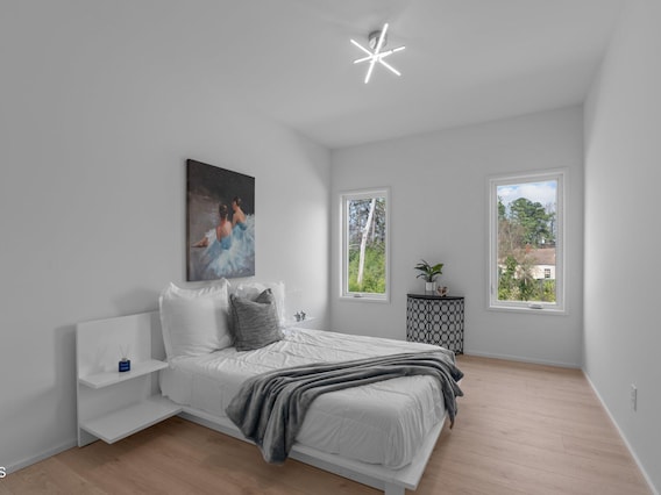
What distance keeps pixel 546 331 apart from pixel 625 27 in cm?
295

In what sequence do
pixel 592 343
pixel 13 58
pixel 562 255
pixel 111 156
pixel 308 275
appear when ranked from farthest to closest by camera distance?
pixel 308 275
pixel 562 255
pixel 592 343
pixel 111 156
pixel 13 58

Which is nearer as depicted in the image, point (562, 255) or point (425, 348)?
point (425, 348)

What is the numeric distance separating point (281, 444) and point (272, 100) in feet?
10.3

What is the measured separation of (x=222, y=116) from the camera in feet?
11.5

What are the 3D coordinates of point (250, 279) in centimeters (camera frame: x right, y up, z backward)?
(-85, -35, -382)

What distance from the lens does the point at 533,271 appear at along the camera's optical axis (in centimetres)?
409

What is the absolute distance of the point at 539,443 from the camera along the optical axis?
2.30m

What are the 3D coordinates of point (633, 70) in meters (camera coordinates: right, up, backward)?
(1.86, 1.09, -2.12)

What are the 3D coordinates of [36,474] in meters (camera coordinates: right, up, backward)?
(-1.68, -1.30, -2.07)

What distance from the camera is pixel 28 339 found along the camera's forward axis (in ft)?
7.09

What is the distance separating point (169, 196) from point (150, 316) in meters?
0.99

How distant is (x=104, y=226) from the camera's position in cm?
254

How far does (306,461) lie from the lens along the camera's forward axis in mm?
2122

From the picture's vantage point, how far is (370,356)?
2691 mm

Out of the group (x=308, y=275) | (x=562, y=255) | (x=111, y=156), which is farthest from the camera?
(x=308, y=275)

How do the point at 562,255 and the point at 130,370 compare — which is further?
the point at 562,255

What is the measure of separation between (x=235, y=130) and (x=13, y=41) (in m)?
1.78

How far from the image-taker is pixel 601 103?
292cm

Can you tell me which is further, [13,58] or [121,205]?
[121,205]

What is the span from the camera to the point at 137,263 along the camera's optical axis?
9.06ft

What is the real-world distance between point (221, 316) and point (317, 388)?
4.28ft

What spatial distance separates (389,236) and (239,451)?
3.33 metres
